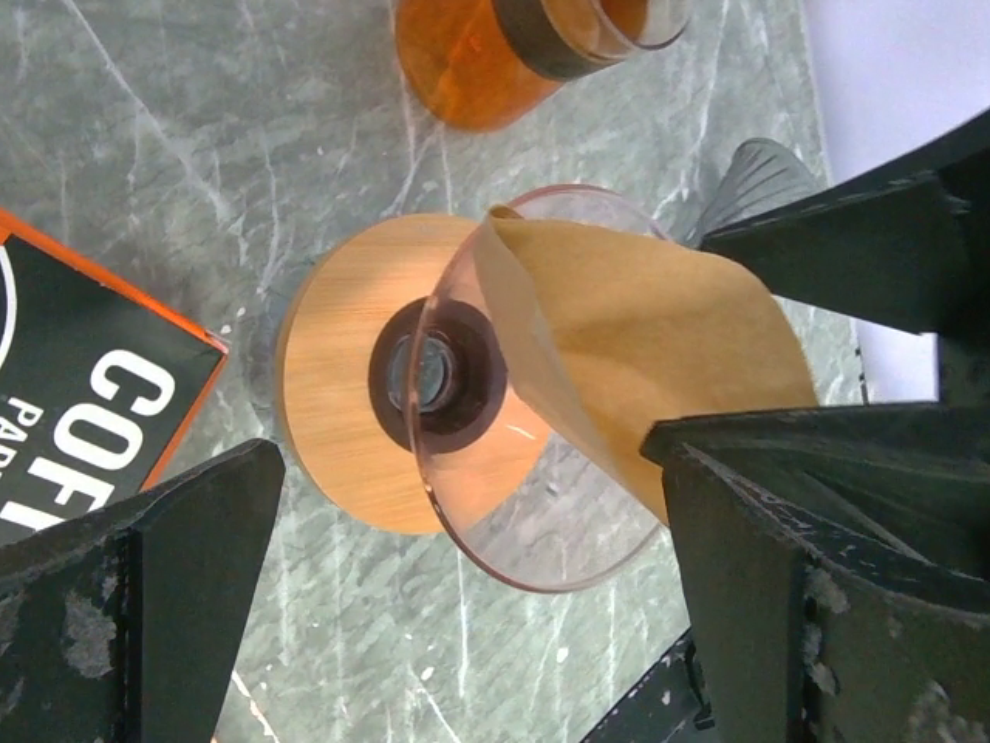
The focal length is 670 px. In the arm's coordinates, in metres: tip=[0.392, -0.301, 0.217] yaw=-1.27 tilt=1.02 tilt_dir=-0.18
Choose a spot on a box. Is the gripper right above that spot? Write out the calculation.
Box: pixel (27, 375)
Going straight down, the gripper lands at: (312, 420)
Error right in the picture ~ -0.077 m
Error up in the picture ~ 0.015 m
Picture right, in the arm's axes = (cos(yaw), sin(yaw)) = (cos(-1.27), sin(-1.27)) = (0.296, -0.955)
Picture up, in the arm's axes = (-sin(yaw), cos(yaw)) = (0.955, 0.296)
Move = error right * picture right + error up * picture up = -0.077 * (0.296, -0.955) + 0.015 * (0.955, 0.296) = (-0.008, 0.078) m
Goal = tip + move = (0.392, -0.301) + (-0.008, 0.078) = (0.384, -0.223) m
Distance to move = sqrt((-0.008)**2 + 0.078**2) = 0.078 m
Lined up (within 0.02 m)? 0.078 >= 0.02, so no
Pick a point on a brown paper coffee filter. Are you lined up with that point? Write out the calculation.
Brown paper coffee filter: pixel (645, 336)
Going straight down, the gripper lands at: (312, 420)
Error right in the picture ~ 0.043 m
Error up in the picture ~ 0.027 m
Picture right, in the arm's axes = (cos(yaw), sin(yaw)) = (cos(-1.27), sin(-1.27)) = (0.296, -0.955)
Picture up, in the arm's axes = (-sin(yaw), cos(yaw)) = (0.955, 0.296)
Move = error right * picture right + error up * picture up = 0.043 * (0.296, -0.955) + 0.027 * (0.955, 0.296) = (0.039, -0.033) m
Goal = tip + move = (0.392, -0.301) + (0.039, -0.033) = (0.431, -0.334) m
Distance to move = sqrt(0.039**2 + (-0.033)**2) = 0.051 m
Lined up (within 0.02 m)? 0.051 >= 0.02, so no
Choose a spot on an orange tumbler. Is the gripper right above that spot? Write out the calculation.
Orange tumbler: pixel (491, 53)
Going straight down, the gripper lands at: (312, 420)
Error right in the picture ~ 0.097 m
Error up in the picture ~ 0.160 m
Picture right, in the arm's axes = (cos(yaw), sin(yaw)) = (cos(-1.27), sin(-1.27)) = (0.296, -0.955)
Picture up, in the arm's axes = (-sin(yaw), cos(yaw)) = (0.955, 0.296)
Move = error right * picture right + error up * picture up = 0.097 * (0.296, -0.955) + 0.160 * (0.955, 0.296) = (0.182, -0.045) m
Goal = tip + move = (0.392, -0.301) + (0.182, -0.045) = (0.574, -0.346) m
Distance to move = sqrt(0.182**2 + (-0.045)**2) = 0.187 m
Lined up (within 0.02 m)? 0.187 >= 0.02, so no
